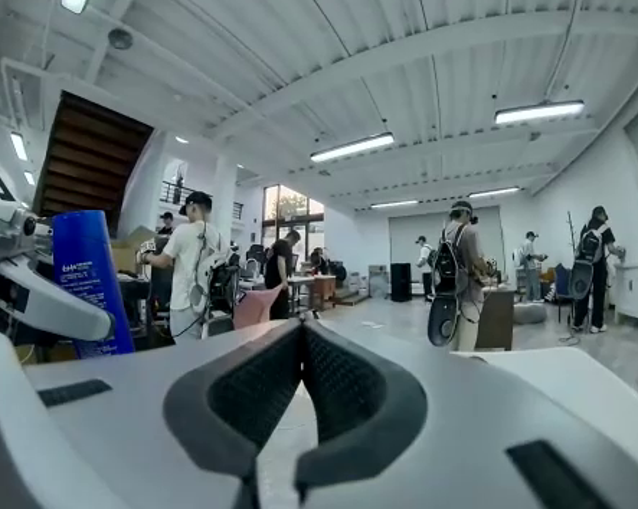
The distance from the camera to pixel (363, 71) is 1.46 m.
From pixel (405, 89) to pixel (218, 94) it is 2.11 m.
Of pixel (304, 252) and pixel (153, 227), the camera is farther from pixel (304, 252).
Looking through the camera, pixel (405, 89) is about 1.87 m away.
